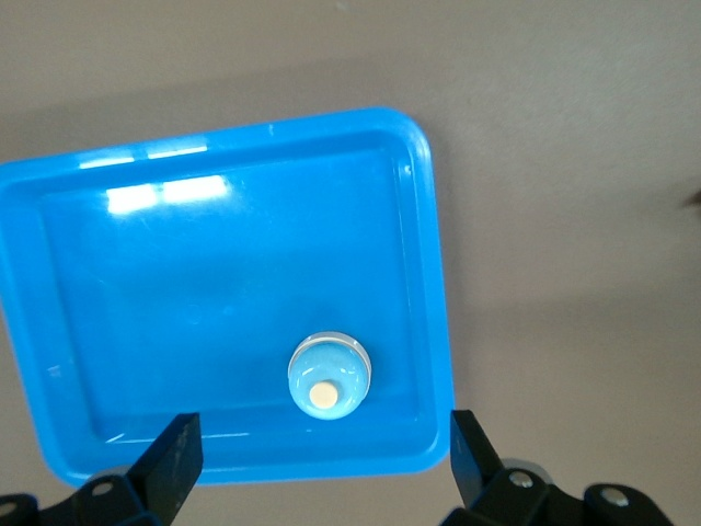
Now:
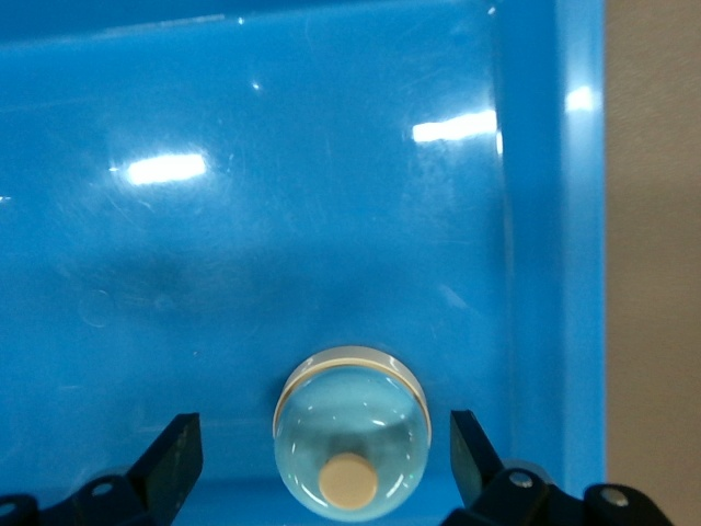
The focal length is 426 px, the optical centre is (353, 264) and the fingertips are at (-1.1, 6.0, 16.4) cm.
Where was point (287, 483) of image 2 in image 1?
[295, 401]
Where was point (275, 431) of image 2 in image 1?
[290, 376]
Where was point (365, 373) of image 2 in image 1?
[335, 344]
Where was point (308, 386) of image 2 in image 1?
[306, 352]
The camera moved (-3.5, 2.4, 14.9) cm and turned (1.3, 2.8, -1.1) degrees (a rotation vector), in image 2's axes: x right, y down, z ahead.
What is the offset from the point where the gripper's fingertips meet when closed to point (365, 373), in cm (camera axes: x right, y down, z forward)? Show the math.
Match in image 1: (335, 344)
Lens distortion: small
Without the rotation = (335, 344) rotated by (-1.3, -2.8, 1.1) degrees = (312, 354)
Parallax in x = 312 - 365 = -53 px
Pixels from centre = 312 - 353 = -41 px
Depth = (focal length × move right - pixels from centre × move ahead) / parallax = (426 × (-3.5) - (-41) × 14.9) / (-53) = (-1491 - (-610.9)) / (-53) = -880.1 / (-53) = 16.6 cm
Right of the camera = (x - centre x) × depth / focal length = (365 - 353) × 16.6 / 426 = 0.5 cm
Down from the camera = (y - centre y) × depth / focal length = (373 - 264) × 16.6 / 426 = 4.2 cm
Offset = (right, down, depth) - fingertips = (0.5, 4.2, 16.6) - (-1.1, 6.0, 16.4) = (1.6, -1.8, 0.2) cm
If I closed now, would that point be between the fingertips? maybe
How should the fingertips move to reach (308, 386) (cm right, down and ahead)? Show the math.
Match in image 1: (306, 352)
Lens distortion: small, but the shift is too small to rely on once the turn is undone
Depth ≈ 16.0 cm
Right of the camera = (x - centre x) × depth / focal length = (308 - 353) × 16.0 / 426 = -1.7 cm
Down from the camera = (y - centre y) × depth / focal length = (386 - 264) × 16.0 / 426 = 4.6 cm
Offset = (right, down, depth) - fingertips = (-1.7, 4.6, 16.0) - (-1.1, 6.0, 16.4) = (-0.6, -1.4, -0.4) cm
If I closed now, would that point be between the fingertips? maybe
